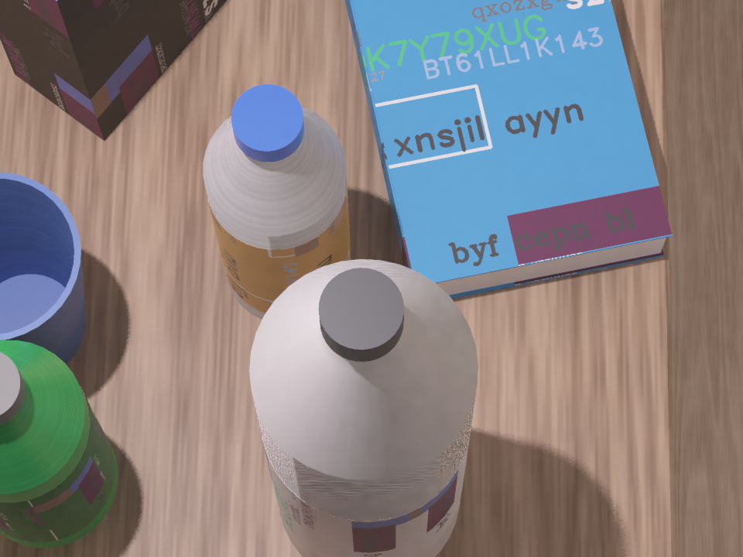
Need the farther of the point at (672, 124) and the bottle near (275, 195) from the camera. Of the point at (672, 124) and the bottle near (275, 195), the more distant from the viewpoint is the point at (672, 124).
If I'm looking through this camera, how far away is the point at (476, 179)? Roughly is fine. The point at (476, 179) has a depth from the camera of 1.08 metres.
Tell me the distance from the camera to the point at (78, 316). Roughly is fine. The point at (78, 316) lies at roughly 1.05 metres from the camera.
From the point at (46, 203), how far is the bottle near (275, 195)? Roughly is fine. The distance of the point at (46, 203) from the bottle near (275, 195) is about 0.13 metres.
